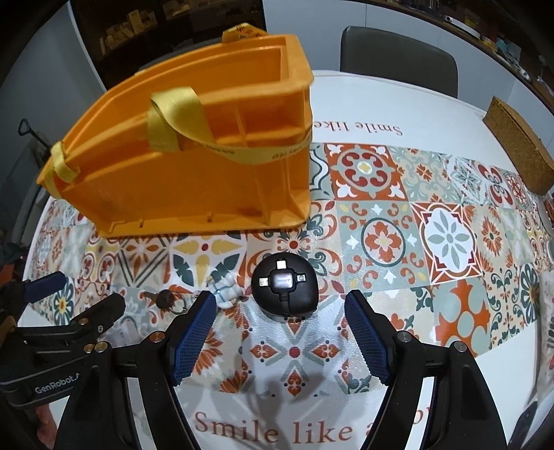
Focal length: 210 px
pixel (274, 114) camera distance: 3.9 in
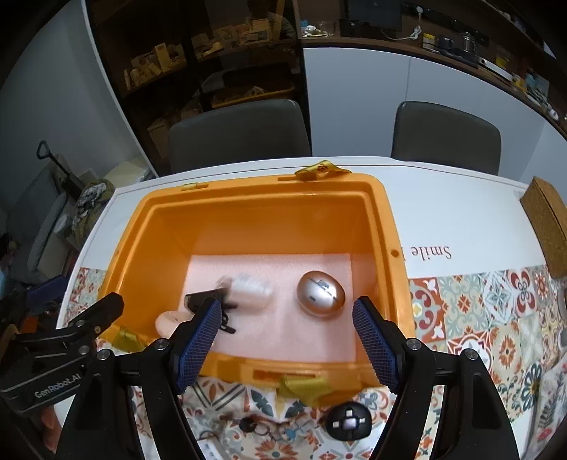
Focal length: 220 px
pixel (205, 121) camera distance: 18.3 in
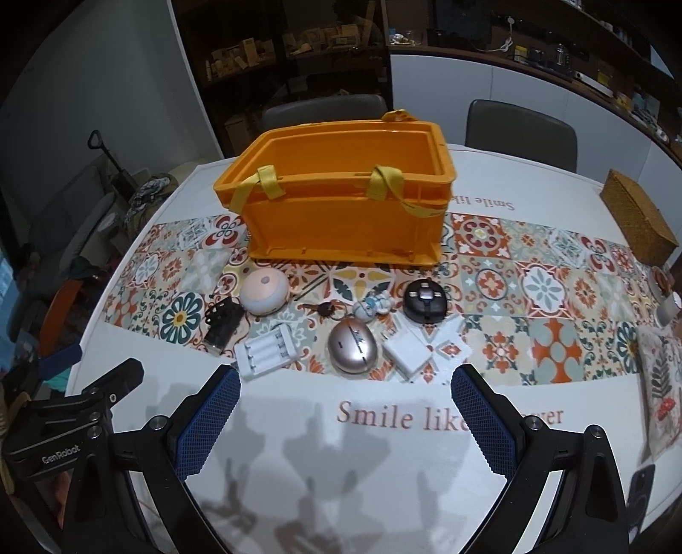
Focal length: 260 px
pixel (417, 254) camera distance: 13.5 in
